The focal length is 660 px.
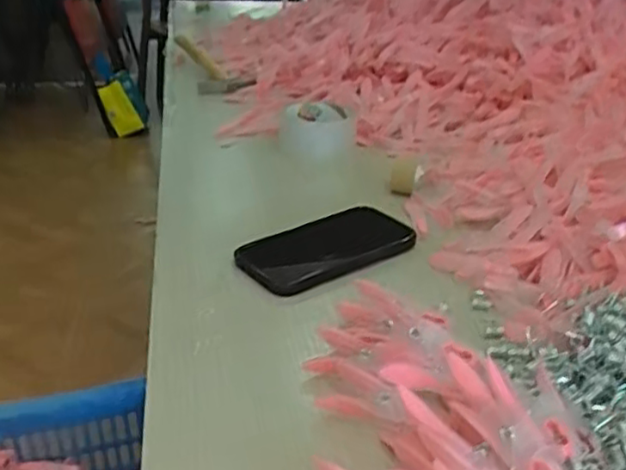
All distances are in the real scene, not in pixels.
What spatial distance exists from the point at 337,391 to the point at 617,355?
0.571 feet

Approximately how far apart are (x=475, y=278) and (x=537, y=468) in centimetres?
21.3

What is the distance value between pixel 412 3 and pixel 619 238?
2.384ft

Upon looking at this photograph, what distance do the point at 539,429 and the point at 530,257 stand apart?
0.721ft

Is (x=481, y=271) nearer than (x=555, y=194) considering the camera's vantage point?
Yes

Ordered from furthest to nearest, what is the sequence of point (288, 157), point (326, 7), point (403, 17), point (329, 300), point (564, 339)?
point (326, 7) → point (403, 17) → point (288, 157) → point (329, 300) → point (564, 339)

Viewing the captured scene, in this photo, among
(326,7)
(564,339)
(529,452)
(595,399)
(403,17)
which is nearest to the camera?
(529,452)

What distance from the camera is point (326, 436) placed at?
14.75 inches

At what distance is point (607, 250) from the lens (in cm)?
48.8

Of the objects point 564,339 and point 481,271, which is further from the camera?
point 481,271

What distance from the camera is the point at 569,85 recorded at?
888mm

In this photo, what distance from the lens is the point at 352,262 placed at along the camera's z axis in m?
0.540

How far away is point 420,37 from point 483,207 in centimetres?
50.3

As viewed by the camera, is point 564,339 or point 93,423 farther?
point 93,423

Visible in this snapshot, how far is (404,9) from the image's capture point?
43.06 inches

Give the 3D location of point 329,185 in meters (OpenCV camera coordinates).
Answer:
(0.021, -0.063, 0.836)

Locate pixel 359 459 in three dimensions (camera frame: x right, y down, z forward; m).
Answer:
(0.025, 0.124, 0.363)

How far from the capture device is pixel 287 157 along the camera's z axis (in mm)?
823

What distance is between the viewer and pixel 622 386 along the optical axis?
38.7cm

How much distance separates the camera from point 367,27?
3.581 feet

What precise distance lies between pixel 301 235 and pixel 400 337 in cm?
18.7

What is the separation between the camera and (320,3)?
4.414 ft

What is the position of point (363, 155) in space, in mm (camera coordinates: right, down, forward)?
(63, -99, 815)
